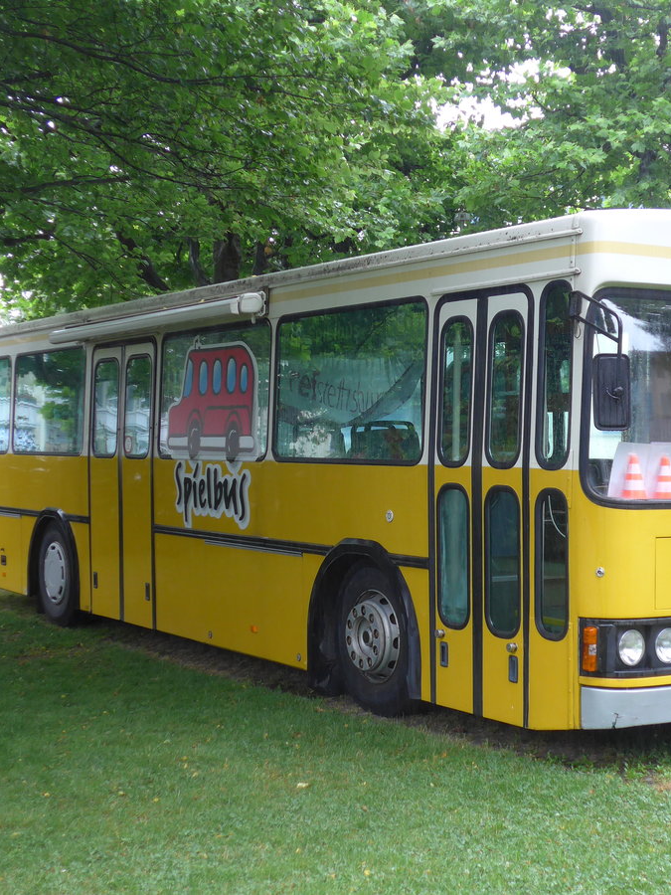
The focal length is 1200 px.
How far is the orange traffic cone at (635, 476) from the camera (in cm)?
657.6
